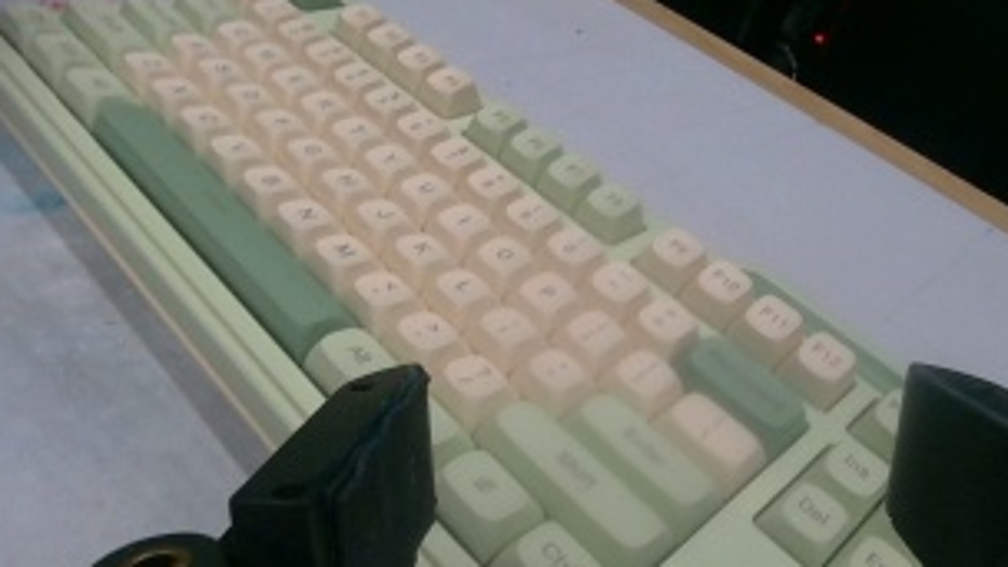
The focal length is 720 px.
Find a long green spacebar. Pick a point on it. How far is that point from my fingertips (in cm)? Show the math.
Where the fingertips would meet: pixel (662, 433), depth ≈ 11.2 cm
Long green spacebar: pixel (293, 303), depth ≈ 18.0 cm
Ahead = object depth − fingertip depth = 18.0 − 11.2 = 6.8 cm
Right of the fingertips ≈ -8.7 cm
Down from the fingertips ≈ -2.8 cm
Straight-line distance = √(ahead² + right² + down²) = √(6.8² + (-8.7)² + (-2.8)²) = 11.4 cm
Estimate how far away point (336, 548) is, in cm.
6.9
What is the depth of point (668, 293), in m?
0.224
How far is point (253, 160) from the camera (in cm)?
21.6
